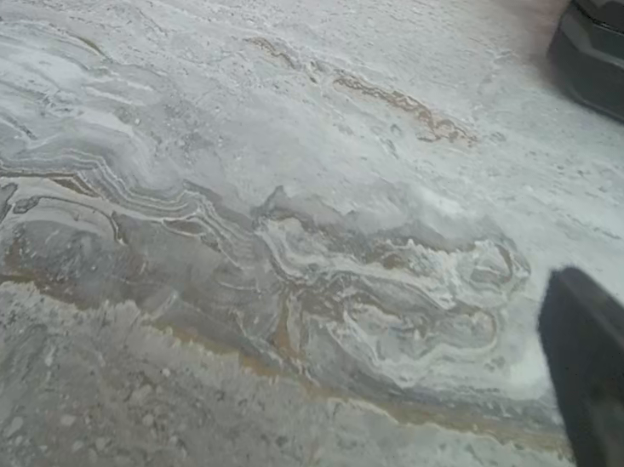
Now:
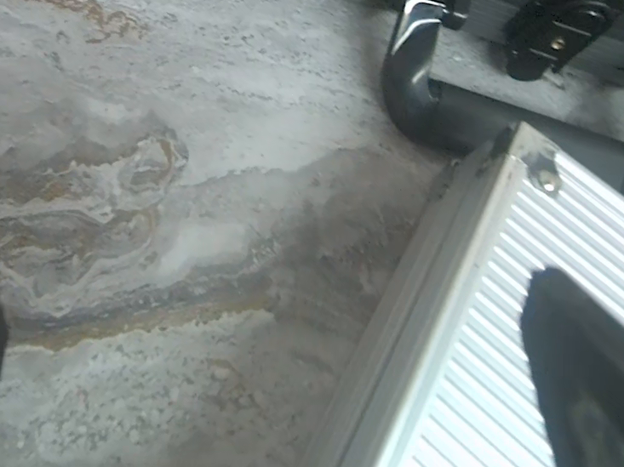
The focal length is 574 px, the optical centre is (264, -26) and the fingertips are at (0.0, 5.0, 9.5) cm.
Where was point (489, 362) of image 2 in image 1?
out of view
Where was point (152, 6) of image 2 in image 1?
[480, 122]
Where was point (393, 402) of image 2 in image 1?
out of view
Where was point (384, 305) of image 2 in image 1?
out of view
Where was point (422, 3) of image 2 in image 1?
out of view
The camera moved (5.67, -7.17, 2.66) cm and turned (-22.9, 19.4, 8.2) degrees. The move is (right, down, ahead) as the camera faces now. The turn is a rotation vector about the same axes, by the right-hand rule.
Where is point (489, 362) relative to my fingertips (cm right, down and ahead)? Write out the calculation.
Same point in image 1: out of view, so can't triangulate
Estimated depth ≈ 15.6 cm
Right of the camera ≈ 6.1 cm
Down from the camera ≈ 9.9 cm
From the fingertips = (right, down, depth) - fingertips = (6.1, 9.9, 15.6) - (0.0, 5.0, 9.5) = (6.1, 4.9, 6.1) cm
Between the fingers? no
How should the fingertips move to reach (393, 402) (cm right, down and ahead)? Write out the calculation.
Same point in image 1: out of view, so can't triangulate
Estimated depth ≈ 14.9 cm
Right of the camera ≈ 3.4 cm
Down from the camera ≈ 10.4 cm
From the fingertips = (right, down, depth) - fingertips = (3.4, 10.4, 14.9) - (0.0, 5.0, 9.5) = (3.4, 5.4, 5.4) cm
Between the fingers? no
